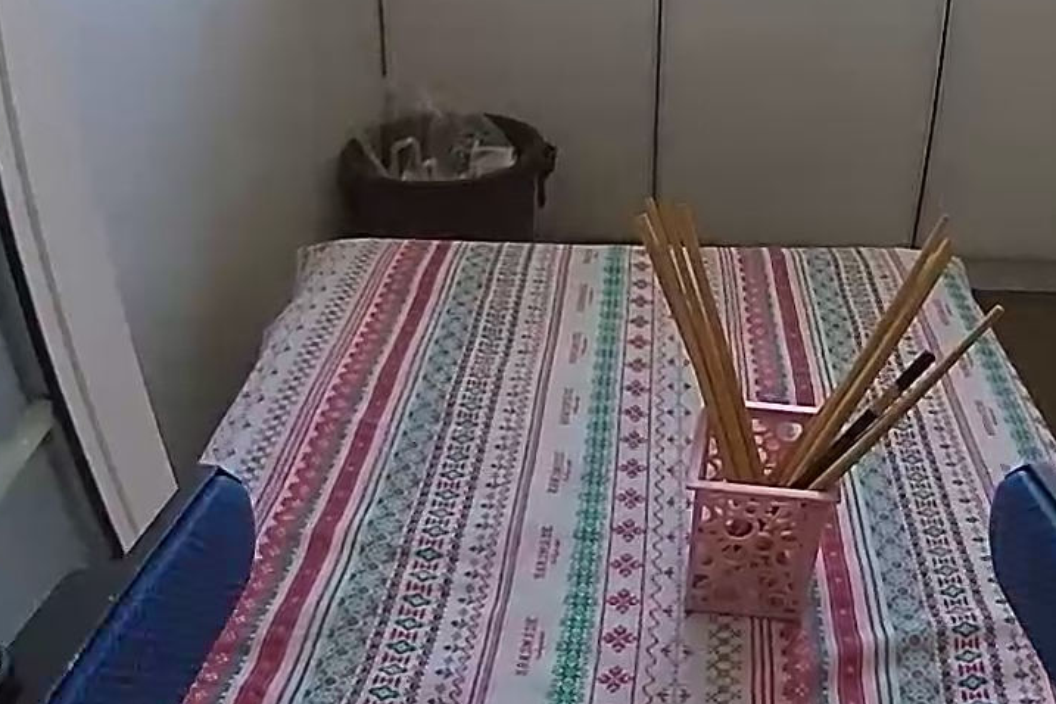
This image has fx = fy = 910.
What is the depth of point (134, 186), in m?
0.655
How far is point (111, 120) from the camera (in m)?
0.611
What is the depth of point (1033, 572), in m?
0.095
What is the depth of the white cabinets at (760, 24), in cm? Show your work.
Actual span ≈ 39.8 cm
Edges: (662, 17), (941, 37)
Span in the image = sqrt((941 - 662)^2 + (37 - 17)^2) = 280 px
Depth = focal length * actual span / span in the image = 910 * 39.8 / 280 = 129.3 cm
